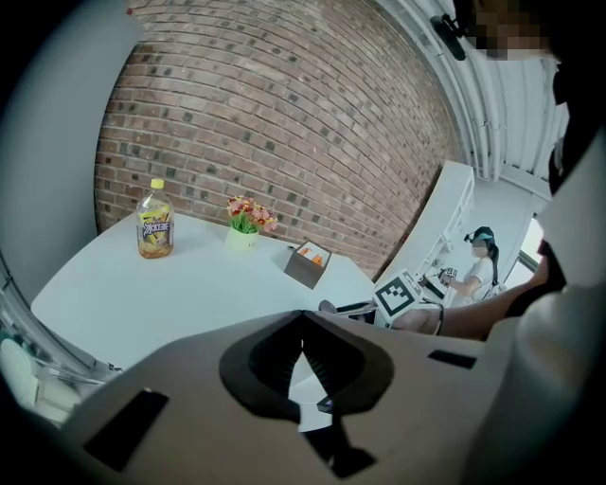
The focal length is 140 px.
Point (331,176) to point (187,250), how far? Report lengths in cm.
72.5 centimeters
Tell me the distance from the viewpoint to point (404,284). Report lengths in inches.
8.2 inches
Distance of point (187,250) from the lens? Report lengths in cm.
38.2 centimeters
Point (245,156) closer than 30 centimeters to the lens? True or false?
false
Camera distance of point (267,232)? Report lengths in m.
0.748 meters
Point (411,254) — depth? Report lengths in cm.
112.9 centimeters
